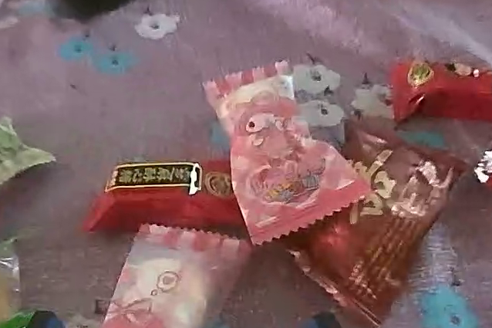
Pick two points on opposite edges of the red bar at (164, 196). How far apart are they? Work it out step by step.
Physical size: about 2.4 cm
Edge pixels: (164, 226), (166, 161)
Apparent size = sqrt((166 - 164)^2 + (226 - 161)^2) = 65 px
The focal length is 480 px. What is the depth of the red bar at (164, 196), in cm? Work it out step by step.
Depth = focal length * physical size / apparent size = 480 * 2.4 / 65 = 17.7 cm
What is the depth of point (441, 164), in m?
0.155
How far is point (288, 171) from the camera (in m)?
0.159
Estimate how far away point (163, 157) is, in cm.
20.2
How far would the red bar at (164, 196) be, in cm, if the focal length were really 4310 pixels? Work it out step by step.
Depth = focal length * physical size / apparent size = 4310 * 2.4 / 65 = 159.1 cm
